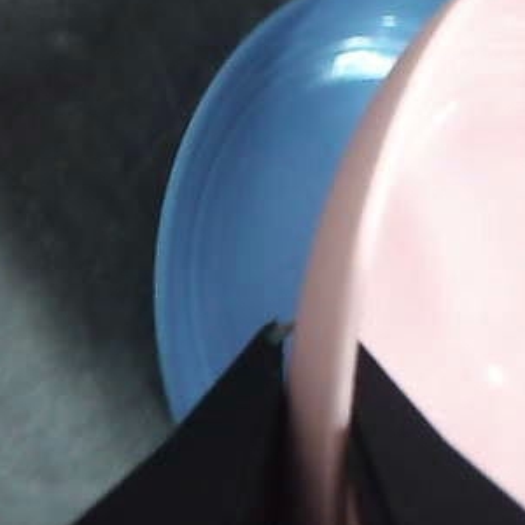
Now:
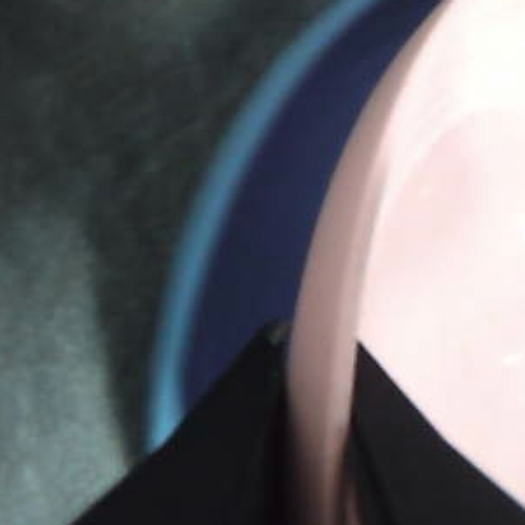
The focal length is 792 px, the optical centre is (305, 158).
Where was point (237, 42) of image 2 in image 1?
[196, 69]
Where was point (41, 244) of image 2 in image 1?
[81, 218]
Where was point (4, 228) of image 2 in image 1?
[56, 209]
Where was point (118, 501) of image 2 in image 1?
on the gripper
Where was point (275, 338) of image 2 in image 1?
on the gripper
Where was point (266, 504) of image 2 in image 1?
on the gripper
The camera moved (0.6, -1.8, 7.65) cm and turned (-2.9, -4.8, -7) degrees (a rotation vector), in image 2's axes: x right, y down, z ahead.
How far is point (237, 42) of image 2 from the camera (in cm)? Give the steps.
In image 1: (196, 69)
Lens distortion: small
Corrected for the turn = (196, 69) rotated by (2.9, 4.8, 7) degrees = (276, 20)
Shift in x = 276 - 237 = 39 px
Pixels from centre = 276 - 305 = -29 px
Depth = (focal length * move right - pixels from centre * move ahead) / shift = (792 * 0.6 - (-29) * 7.65) / 39 = (475.2 - (-221.85)) / 39 = 697.05 / 39 = 17.9 cm
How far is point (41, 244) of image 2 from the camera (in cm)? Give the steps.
In image 1: (81, 218)
Lens distortion: small
Corrected for the turn = (81, 218) rotated by (2.9, 4.8, 7) degrees = (148, 154)
Shift in x = 148 - 41 = 107 px
Pixels from centre = 148 - 305 = -157 px
Depth = (focal length * move right - pixels from centre * move ahead) / shift = (792 * 0.6 - (-157) * 7.65) / 107 = (475.2 - (-1201.05)) / 107 = 1676.25 / 107 = 15.7 cm
